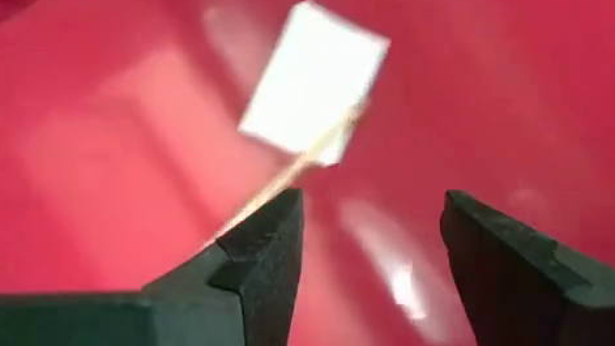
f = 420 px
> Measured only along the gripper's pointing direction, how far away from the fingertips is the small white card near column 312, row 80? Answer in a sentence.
The approach-axis offset between the TCP and the small white card near column 312, row 80 is 6.2 in.
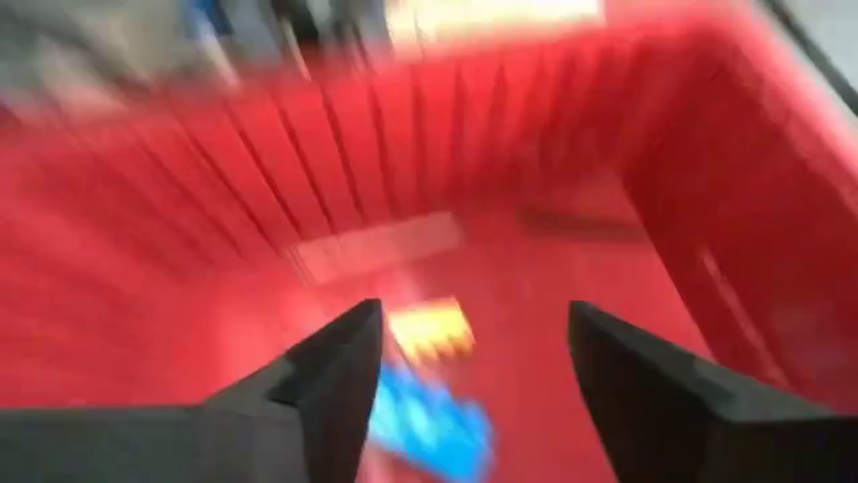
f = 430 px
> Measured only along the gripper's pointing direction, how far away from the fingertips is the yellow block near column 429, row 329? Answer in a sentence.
The approach-axis offset between the TCP and the yellow block near column 429, row 329 is 10.2 in.
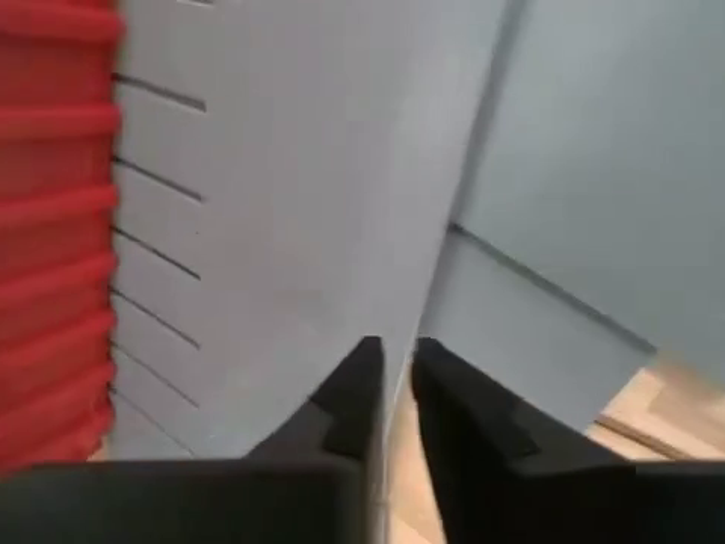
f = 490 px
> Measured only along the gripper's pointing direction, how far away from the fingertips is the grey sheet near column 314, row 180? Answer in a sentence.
The approach-axis offset between the TCP and the grey sheet near column 314, row 180 is 2.0 in.
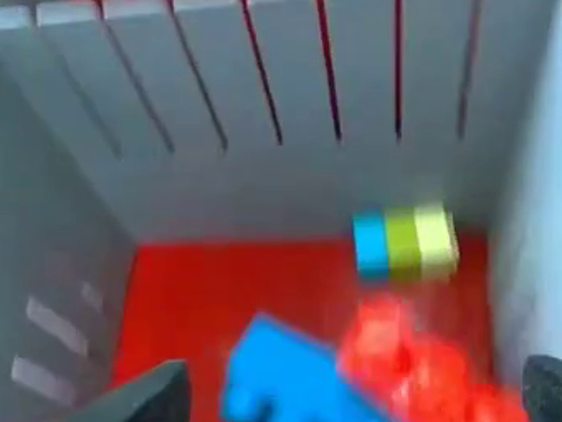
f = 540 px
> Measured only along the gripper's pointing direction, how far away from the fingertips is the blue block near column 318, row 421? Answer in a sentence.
The approach-axis offset between the TCP and the blue block near column 318, row 421 is 5.2 in.
